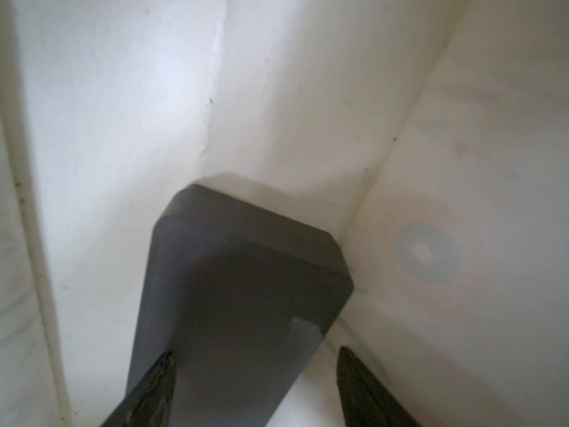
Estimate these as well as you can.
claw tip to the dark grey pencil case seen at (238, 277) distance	3.4 cm
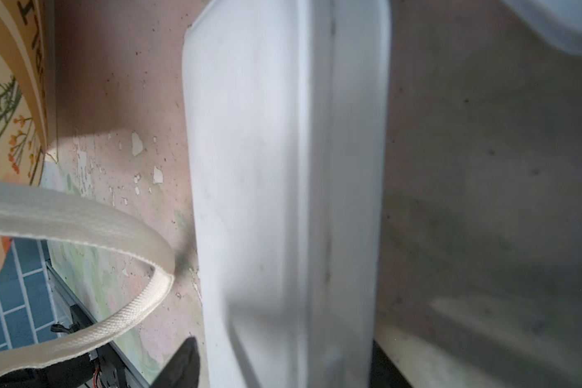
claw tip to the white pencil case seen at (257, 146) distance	6.5 cm
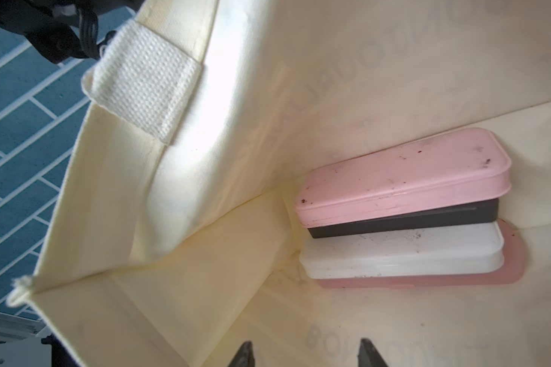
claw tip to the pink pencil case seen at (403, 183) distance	15.3 cm
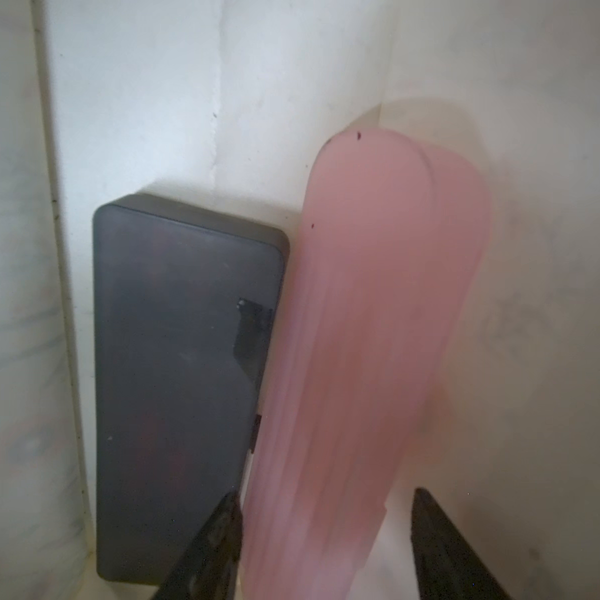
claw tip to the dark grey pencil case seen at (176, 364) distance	6.8 cm
